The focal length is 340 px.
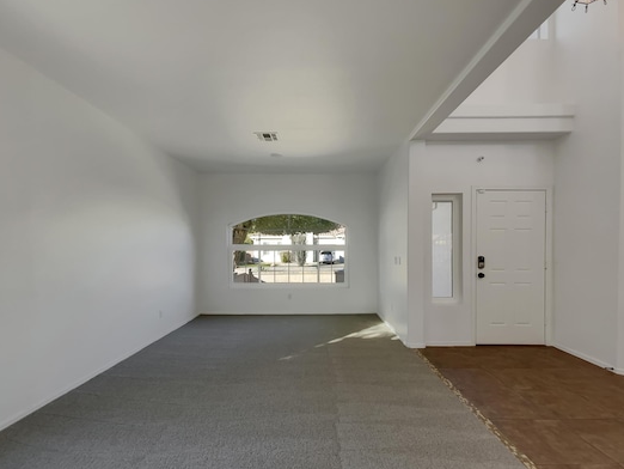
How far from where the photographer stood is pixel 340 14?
202cm

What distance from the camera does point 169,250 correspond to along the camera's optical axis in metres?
5.04

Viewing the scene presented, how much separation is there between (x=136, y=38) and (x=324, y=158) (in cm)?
328

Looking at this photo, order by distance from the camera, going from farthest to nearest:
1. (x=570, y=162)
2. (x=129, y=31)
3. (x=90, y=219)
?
1. (x=570, y=162)
2. (x=90, y=219)
3. (x=129, y=31)

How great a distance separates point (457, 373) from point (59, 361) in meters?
3.64

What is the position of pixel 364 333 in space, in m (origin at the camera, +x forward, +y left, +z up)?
(4.88, -0.75, -1.44)

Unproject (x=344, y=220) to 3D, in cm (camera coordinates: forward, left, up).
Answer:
(638, -61, 24)

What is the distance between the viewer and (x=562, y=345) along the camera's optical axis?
409 cm

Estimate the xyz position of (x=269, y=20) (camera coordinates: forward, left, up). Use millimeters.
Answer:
(2079, 250, 1247)

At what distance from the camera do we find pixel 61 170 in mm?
2975

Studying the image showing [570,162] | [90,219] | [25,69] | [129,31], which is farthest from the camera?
[570,162]

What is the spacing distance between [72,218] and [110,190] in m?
0.65

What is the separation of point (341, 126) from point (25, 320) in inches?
132

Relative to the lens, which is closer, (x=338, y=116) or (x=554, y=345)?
(x=338, y=116)

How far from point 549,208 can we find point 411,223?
176 cm

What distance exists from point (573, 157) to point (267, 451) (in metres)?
4.47

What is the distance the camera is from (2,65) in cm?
246

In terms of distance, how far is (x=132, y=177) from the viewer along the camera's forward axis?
13.3 feet

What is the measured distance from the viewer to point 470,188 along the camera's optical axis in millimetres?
4332

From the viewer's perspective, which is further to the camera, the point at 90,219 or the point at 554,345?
the point at 554,345

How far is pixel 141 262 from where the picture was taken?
4208 mm

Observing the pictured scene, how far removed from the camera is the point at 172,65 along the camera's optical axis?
258 cm

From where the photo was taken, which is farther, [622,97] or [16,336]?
[622,97]
